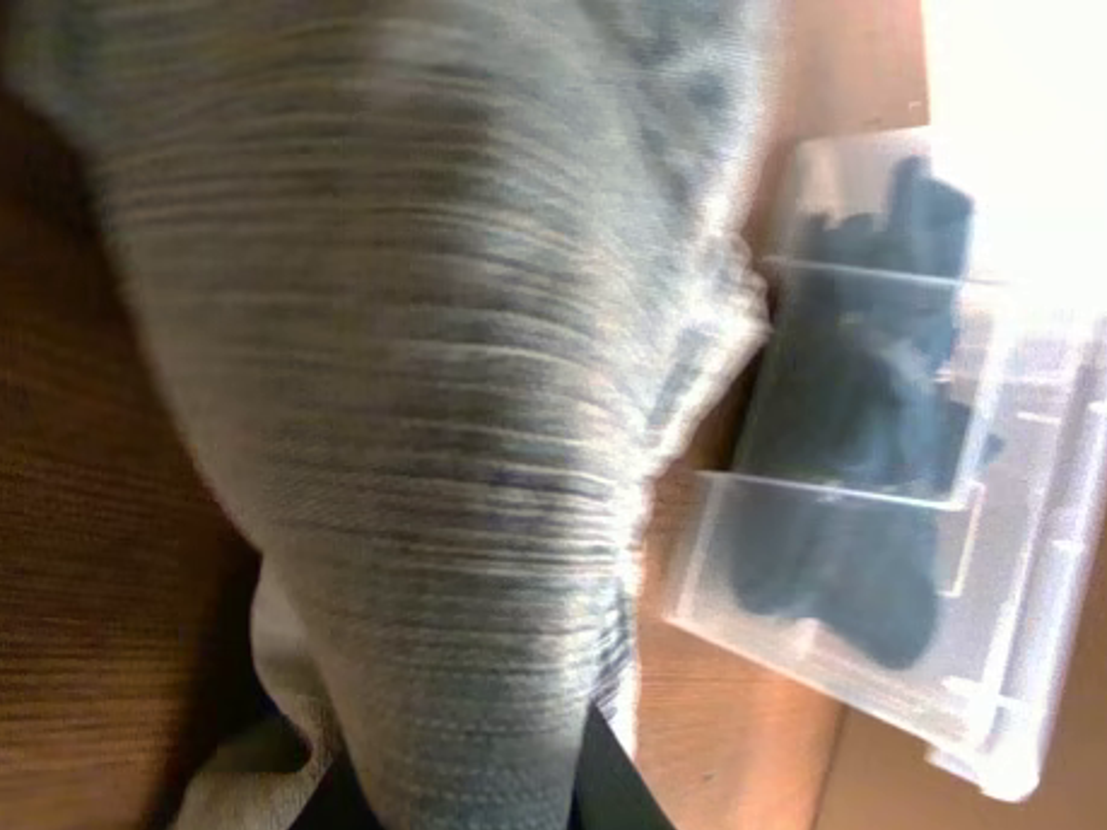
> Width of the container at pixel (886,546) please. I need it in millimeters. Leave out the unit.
138
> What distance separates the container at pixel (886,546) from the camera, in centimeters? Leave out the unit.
30.6
